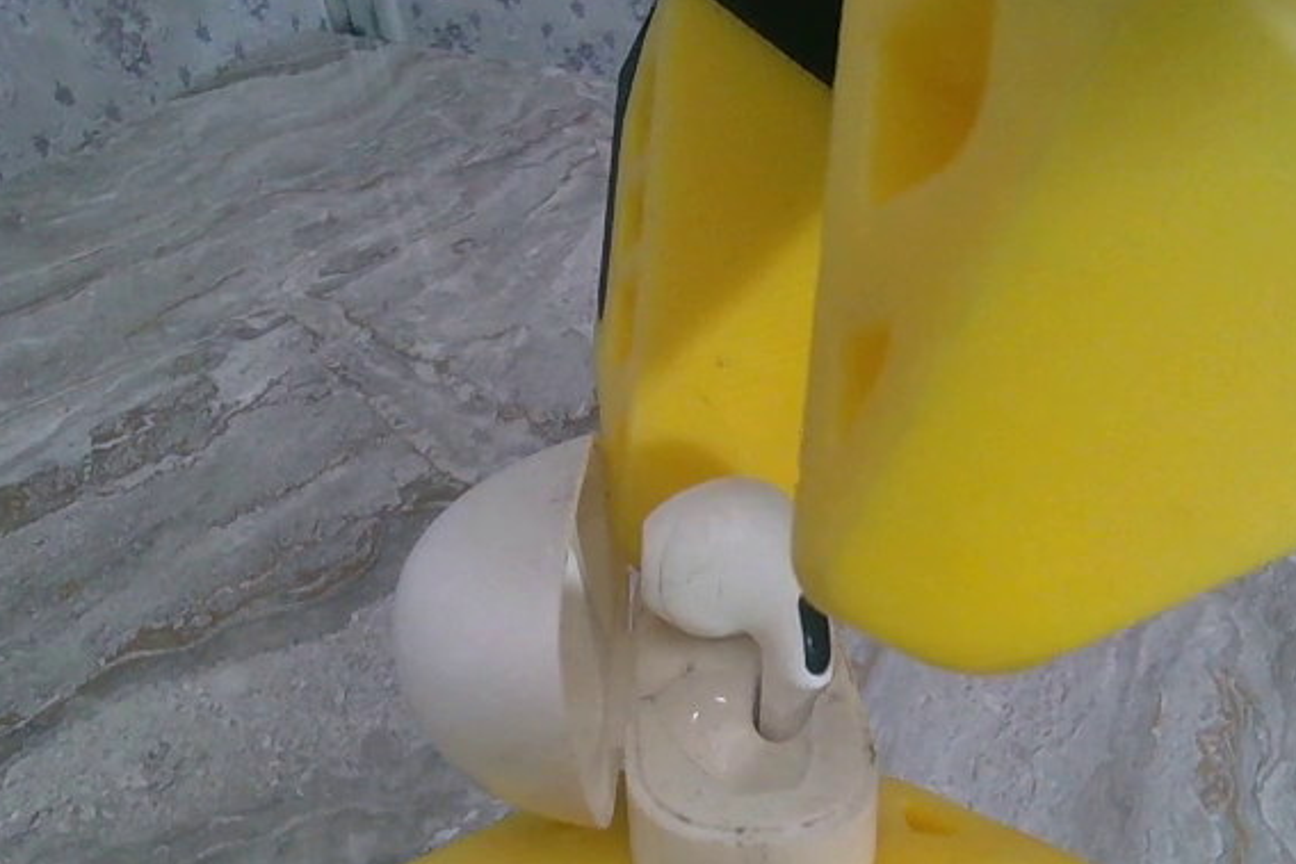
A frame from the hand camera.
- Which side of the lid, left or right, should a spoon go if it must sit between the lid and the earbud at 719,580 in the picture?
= right
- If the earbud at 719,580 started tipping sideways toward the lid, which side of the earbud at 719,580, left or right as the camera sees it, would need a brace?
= left
